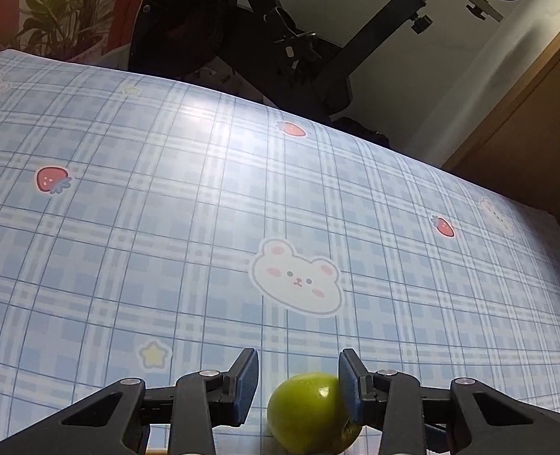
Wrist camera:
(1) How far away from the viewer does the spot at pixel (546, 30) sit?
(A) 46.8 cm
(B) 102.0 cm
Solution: (A)
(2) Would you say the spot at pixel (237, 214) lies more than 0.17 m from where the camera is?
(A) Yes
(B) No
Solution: (A)
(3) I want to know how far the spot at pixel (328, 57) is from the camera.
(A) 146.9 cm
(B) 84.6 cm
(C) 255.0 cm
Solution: (B)
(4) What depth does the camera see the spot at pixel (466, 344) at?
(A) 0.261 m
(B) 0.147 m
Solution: (A)
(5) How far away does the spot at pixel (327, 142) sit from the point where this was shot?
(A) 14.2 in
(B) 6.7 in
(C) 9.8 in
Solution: (A)
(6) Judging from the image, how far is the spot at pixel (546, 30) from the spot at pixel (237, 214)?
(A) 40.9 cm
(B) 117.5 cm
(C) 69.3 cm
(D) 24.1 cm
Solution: (C)
